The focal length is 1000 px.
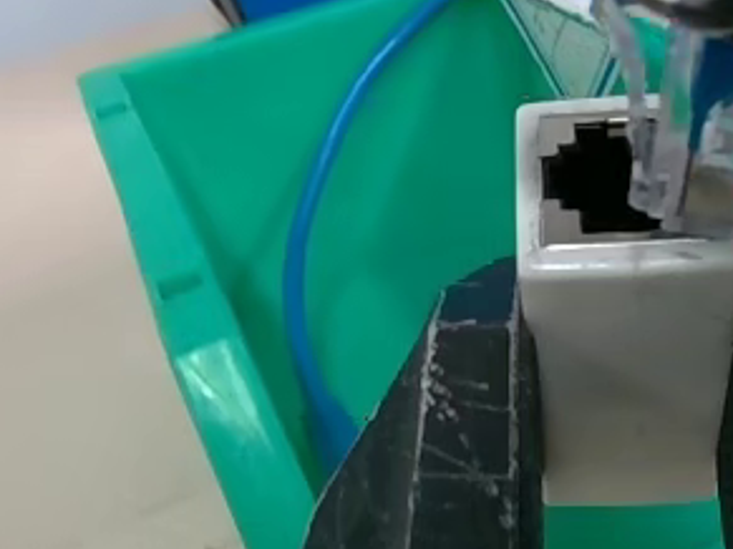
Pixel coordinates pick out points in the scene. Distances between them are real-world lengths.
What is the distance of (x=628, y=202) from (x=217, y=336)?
0.327 feet

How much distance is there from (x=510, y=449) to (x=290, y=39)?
0.659 ft

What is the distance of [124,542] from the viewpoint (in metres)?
0.224

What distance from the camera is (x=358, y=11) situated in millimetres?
249

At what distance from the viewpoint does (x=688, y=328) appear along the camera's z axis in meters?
0.076

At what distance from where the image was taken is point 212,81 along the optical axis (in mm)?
250

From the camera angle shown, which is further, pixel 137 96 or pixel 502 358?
pixel 137 96

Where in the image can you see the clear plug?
[686,132]

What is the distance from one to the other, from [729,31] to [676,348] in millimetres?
29

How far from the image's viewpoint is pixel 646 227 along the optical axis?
77 mm

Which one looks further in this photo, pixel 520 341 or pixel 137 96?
pixel 137 96

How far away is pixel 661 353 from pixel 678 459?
0.013 meters

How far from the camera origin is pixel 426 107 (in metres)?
0.260

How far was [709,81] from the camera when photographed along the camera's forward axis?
6.2cm

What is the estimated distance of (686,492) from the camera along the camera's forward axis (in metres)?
0.089

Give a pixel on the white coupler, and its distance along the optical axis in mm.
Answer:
[623,368], 79 mm

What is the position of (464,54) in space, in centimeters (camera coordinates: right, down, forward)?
(2.5, -5.7, 25.4)

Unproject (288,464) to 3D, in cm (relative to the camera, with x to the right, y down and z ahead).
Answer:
(-1.1, 2.7, 14.9)
